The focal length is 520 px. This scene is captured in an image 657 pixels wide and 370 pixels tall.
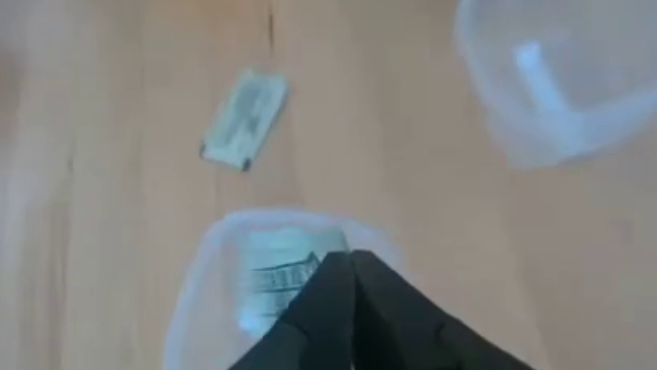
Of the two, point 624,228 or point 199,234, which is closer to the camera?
point 624,228

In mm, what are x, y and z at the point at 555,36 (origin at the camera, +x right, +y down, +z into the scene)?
(121, -79, 286)

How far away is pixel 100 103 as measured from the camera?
0.338 metres

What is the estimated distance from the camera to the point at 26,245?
29.9 centimetres

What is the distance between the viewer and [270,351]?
0.064m

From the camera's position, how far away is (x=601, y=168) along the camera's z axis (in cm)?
24.9

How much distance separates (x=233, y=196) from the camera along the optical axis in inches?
11.19

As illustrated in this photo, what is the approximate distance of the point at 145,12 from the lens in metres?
0.367

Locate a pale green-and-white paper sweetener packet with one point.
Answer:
[282,268]

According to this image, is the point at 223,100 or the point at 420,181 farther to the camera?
the point at 223,100

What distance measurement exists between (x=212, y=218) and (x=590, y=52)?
0.217 meters

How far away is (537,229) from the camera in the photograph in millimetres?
243

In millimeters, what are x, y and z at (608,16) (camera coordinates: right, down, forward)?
(147, -89, 285)

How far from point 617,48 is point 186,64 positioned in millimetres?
248

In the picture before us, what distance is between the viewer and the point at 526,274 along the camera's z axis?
0.235 meters

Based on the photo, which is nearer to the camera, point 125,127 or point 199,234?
point 199,234

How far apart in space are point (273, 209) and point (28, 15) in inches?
11.01
